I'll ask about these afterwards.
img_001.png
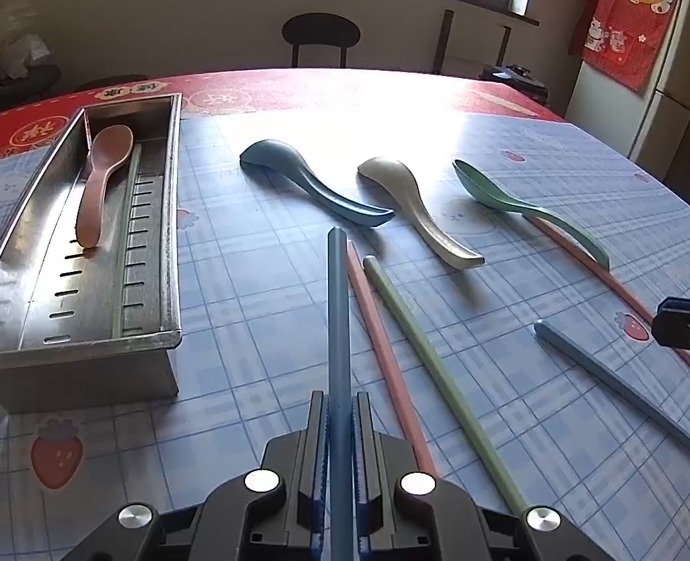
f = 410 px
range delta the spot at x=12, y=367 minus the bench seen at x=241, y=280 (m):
-0.104
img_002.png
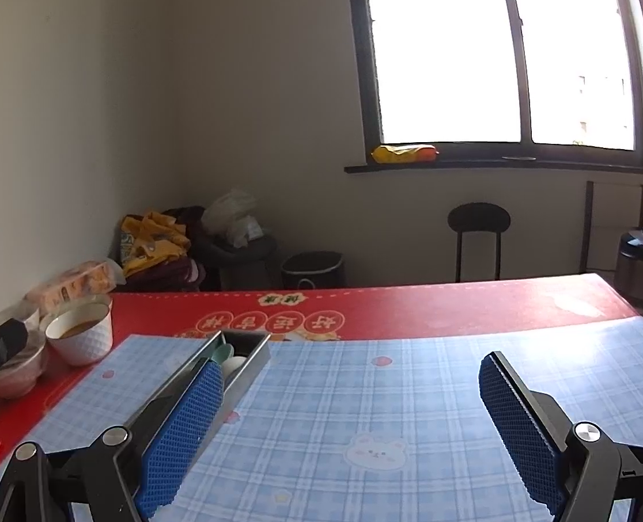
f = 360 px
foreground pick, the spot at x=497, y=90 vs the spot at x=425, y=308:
spot at x=425, y=308
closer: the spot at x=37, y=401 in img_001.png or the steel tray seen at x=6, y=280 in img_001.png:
spot at x=37, y=401 in img_001.png
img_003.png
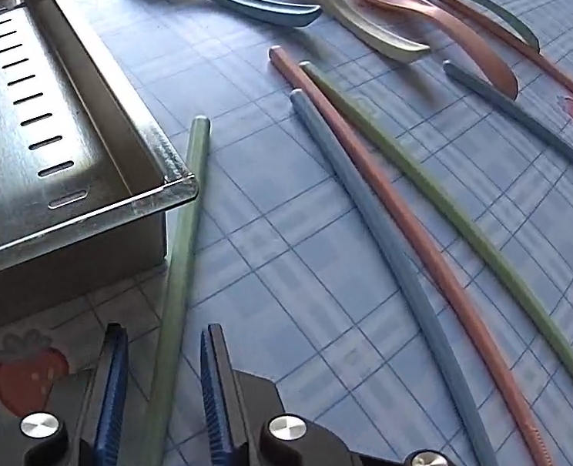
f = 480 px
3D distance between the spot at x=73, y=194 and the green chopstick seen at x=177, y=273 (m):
0.050
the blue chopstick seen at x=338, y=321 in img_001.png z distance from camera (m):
0.156
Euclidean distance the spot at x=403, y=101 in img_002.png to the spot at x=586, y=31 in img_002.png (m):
1.044
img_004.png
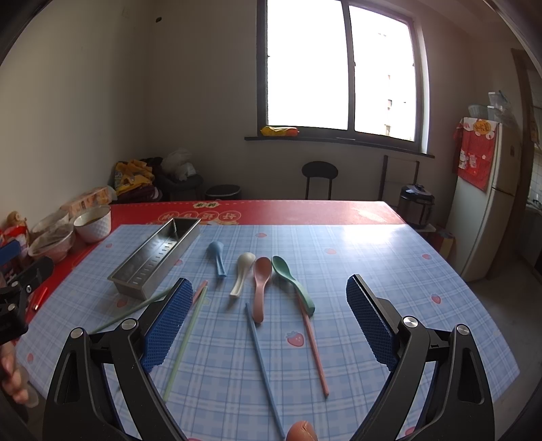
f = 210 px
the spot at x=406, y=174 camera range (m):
1.398
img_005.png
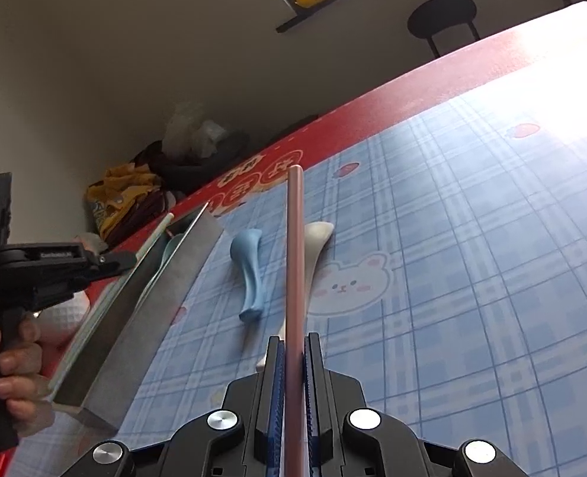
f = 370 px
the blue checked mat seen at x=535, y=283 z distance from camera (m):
0.144
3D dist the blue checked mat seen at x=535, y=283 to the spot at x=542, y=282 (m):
0.003
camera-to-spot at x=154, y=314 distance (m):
0.320
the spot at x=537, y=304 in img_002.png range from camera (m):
0.558
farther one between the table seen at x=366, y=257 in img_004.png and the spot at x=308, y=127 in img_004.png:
spot at x=308, y=127 in img_004.png
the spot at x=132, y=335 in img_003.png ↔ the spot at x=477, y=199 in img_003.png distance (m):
0.149
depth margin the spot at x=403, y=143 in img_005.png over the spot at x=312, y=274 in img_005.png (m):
0.086
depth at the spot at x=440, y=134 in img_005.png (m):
0.310
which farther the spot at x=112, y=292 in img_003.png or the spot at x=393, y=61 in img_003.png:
spot at x=393, y=61 in img_003.png
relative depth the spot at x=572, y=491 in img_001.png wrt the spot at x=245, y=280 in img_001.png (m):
-0.070
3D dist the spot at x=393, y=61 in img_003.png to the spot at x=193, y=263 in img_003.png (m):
0.162
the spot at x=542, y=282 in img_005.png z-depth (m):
0.142
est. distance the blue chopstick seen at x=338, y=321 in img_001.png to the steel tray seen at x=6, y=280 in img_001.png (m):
0.157
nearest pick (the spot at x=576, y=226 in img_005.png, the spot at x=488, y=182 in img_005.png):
spot at x=576, y=226 in img_005.png
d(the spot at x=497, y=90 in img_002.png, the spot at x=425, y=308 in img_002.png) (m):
1.195
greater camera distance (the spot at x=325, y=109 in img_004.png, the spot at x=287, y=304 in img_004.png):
spot at x=325, y=109 in img_004.png
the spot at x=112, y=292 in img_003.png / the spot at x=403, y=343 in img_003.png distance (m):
0.096
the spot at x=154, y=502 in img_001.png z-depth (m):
0.116
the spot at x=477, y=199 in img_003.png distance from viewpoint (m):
0.194
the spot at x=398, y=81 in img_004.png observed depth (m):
1.197
